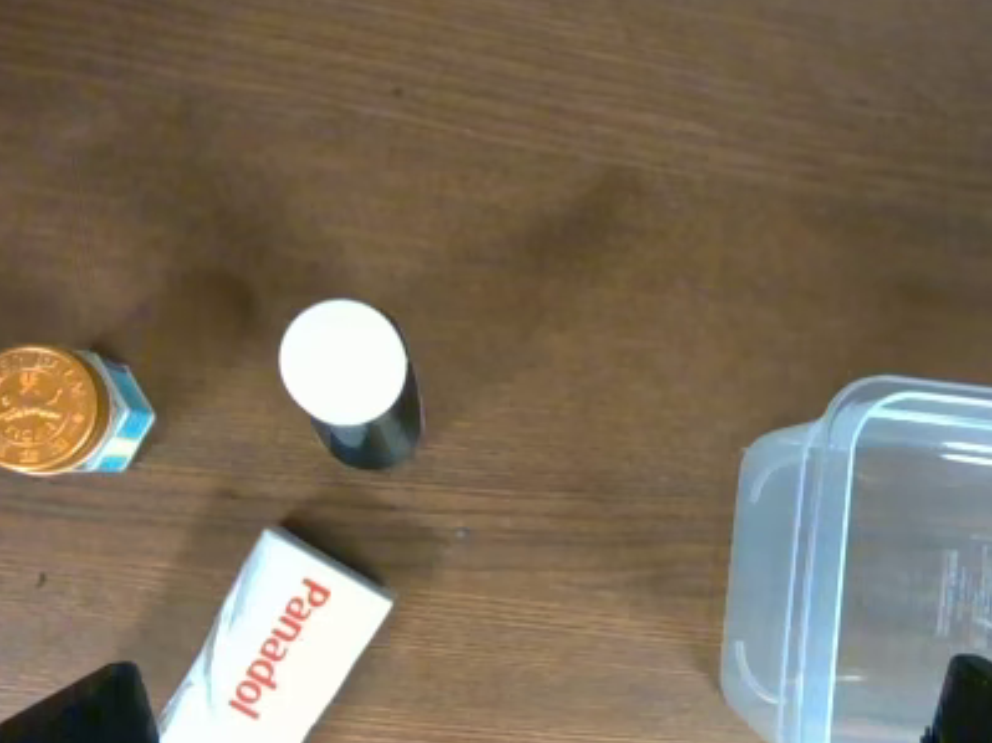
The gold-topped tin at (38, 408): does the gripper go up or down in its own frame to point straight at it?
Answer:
down
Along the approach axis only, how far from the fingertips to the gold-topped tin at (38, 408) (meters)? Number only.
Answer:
0.147
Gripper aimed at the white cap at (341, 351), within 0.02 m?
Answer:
Nope
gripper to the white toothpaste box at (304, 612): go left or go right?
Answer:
left
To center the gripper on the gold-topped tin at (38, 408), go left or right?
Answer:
left
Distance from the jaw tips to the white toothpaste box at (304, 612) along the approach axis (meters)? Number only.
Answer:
0.141
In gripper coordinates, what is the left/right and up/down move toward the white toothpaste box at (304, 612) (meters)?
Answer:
0.082 to the left and 0.103 down
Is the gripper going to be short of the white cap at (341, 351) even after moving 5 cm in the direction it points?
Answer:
Yep
